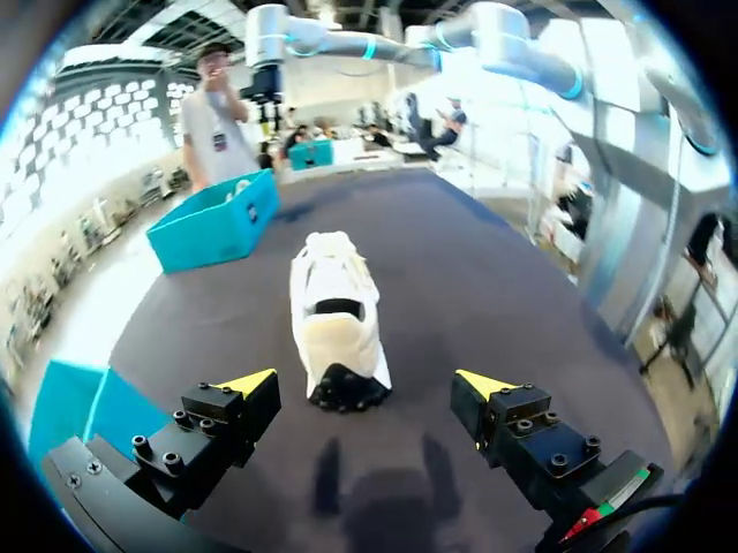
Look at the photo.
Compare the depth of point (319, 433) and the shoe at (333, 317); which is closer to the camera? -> shoe at (333, 317)
